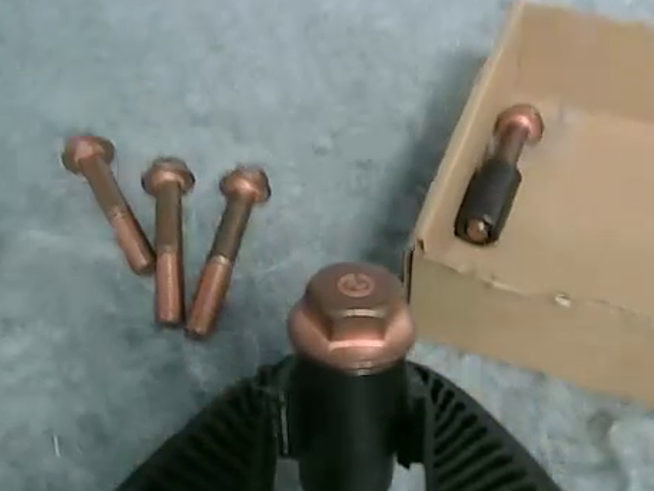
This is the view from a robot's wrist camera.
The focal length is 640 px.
Range to the brown cardboard box located at (584, 335), in inches? 7.5
Range to pixel (30, 435), in inches? 8.2
Range to the black cylindrical sleeve located at (345, 458), in inches? 4.5
Range to pixel (328, 95), in inches? 12.6
Range to pixel (55, 162), in inches? 11.3
